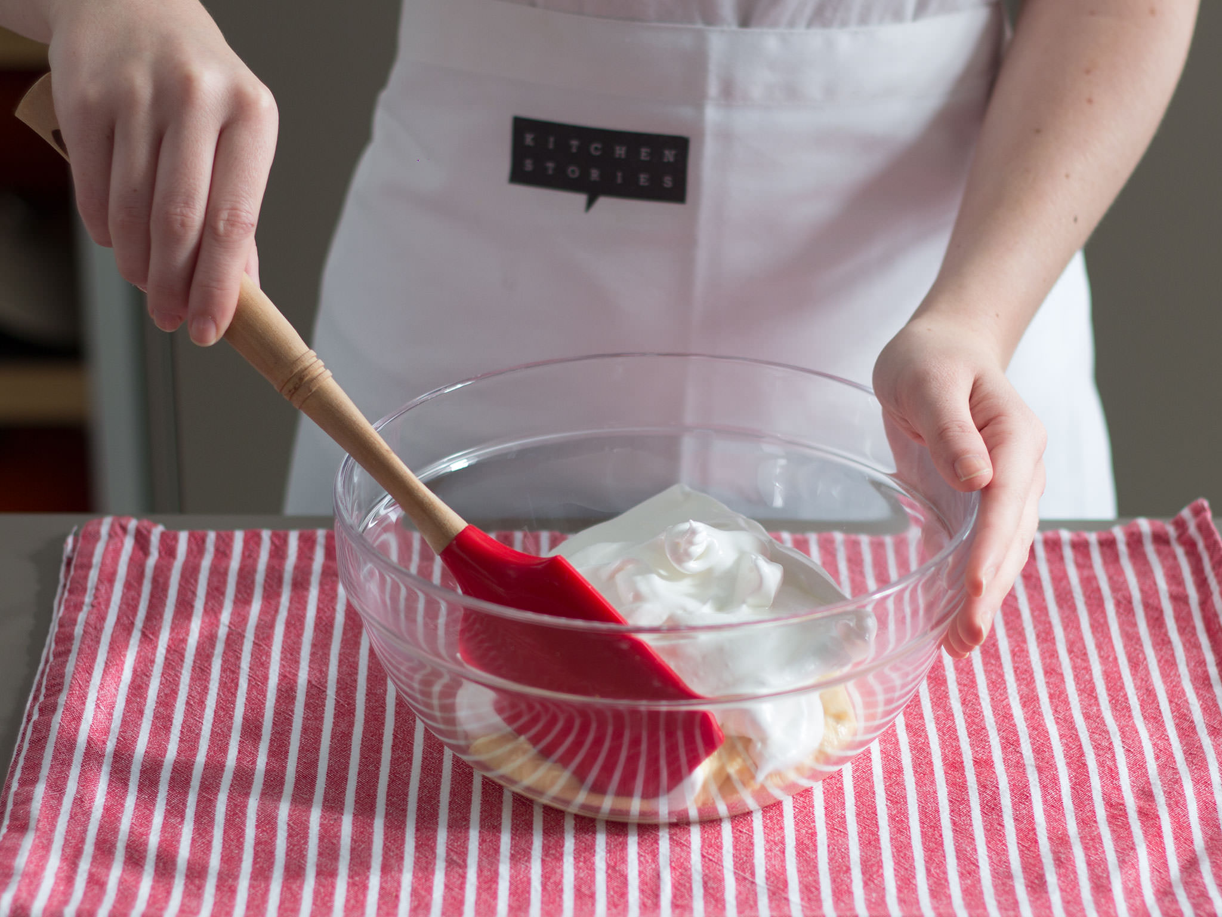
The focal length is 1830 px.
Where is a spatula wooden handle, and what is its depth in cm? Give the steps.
Location: (296, 371)
Opposite edges: (28, 92), (453, 536)
Size in pixels = √((453 − 28)² + (536 − 92)²) = 615 px
Real size ≈ 23.5 cm
Distance = focal length × real size ÷ size in pixels = 1830 × 23.5 ÷ 615 = 69.9 cm
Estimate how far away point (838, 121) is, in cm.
93.7
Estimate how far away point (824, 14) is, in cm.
91.5
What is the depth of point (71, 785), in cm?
70.1
